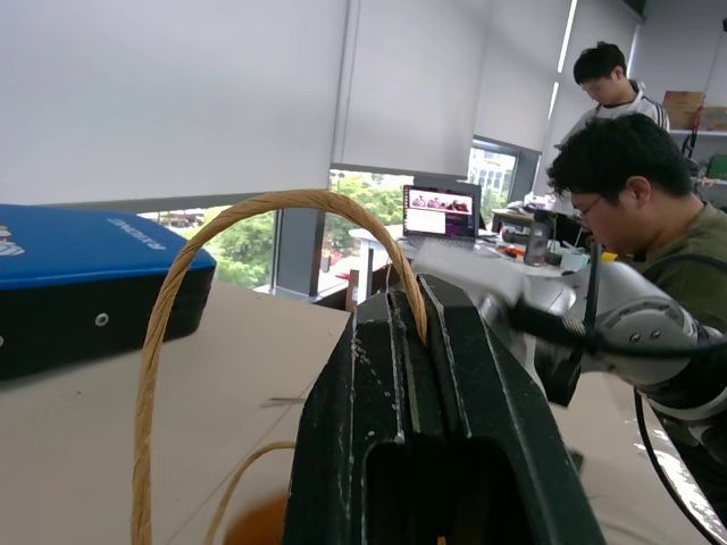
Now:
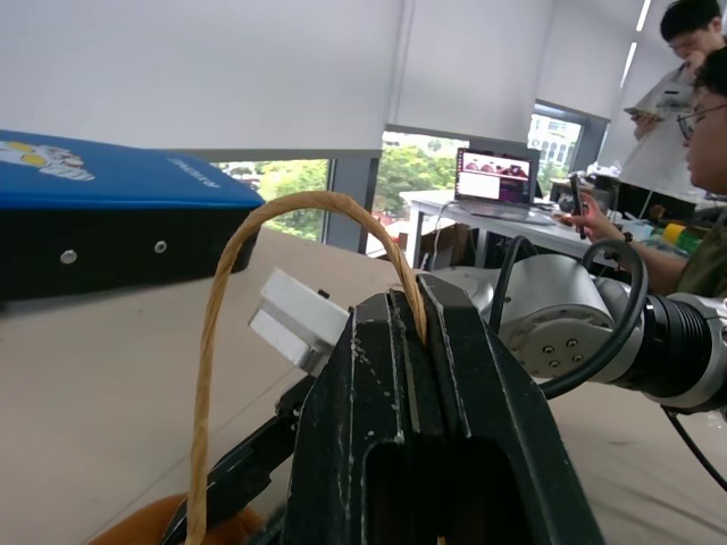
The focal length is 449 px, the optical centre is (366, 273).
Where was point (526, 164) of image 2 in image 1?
[469, 198]
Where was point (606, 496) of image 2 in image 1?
out of view
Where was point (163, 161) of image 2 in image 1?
[101, 223]
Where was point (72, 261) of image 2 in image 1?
[0, 346]
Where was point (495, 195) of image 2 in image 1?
[442, 230]
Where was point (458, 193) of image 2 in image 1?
[406, 229]
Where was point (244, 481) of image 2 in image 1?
out of view
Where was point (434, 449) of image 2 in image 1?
on the gripper
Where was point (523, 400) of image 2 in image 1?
on the gripper
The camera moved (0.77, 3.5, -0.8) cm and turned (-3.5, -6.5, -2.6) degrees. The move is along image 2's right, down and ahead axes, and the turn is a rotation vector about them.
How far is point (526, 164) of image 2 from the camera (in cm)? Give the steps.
Same point in image 1: (469, 198)
Lens distortion: small
Without the rotation = (469, 198) rotated by (3.5, 6.5, 2.6) degrees = (530, 173)
Parallax in y = 173 − 164 = 9 px, too small to triangulate
Depth ≈ 158.8 cm
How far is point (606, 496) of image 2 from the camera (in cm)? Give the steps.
Same point in image 1: out of view, so can't triangulate
Depth ≈ 30.2 cm
